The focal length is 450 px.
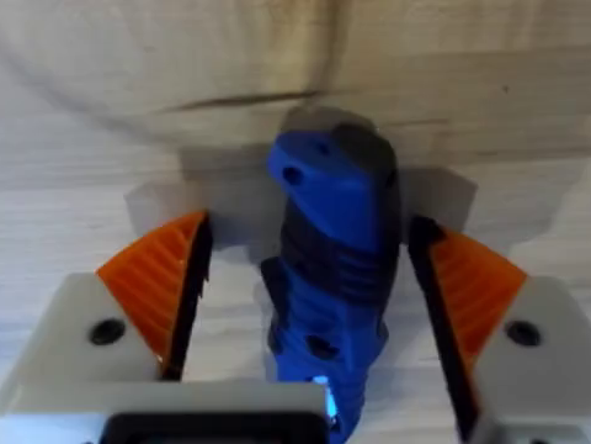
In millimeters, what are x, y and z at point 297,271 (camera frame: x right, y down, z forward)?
(1, 19, 169)

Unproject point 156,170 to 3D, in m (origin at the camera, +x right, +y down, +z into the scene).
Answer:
(-0.053, -0.020, 0.175)

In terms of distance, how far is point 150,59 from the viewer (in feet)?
0.48

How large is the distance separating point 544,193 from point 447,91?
0.07m

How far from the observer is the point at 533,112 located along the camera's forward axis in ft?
0.54

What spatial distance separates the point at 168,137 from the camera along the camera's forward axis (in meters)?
0.17

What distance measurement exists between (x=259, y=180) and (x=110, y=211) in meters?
0.06

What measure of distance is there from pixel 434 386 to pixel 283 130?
21.0 centimetres

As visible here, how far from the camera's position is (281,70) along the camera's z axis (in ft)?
0.49

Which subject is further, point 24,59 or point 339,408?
point 339,408

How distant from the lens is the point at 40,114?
15.8 cm

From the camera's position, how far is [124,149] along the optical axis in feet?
0.55

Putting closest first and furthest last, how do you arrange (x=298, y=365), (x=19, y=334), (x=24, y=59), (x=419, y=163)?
1. (x=24, y=59)
2. (x=419, y=163)
3. (x=298, y=365)
4. (x=19, y=334)

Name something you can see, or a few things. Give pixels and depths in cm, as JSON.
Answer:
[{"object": "screwdriver", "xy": [331, 248], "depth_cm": 15.7}]

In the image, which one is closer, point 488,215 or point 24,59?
point 24,59

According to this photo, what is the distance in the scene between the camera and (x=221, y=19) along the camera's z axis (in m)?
0.14

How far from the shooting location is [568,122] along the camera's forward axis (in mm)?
166

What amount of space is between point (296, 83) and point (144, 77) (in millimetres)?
51
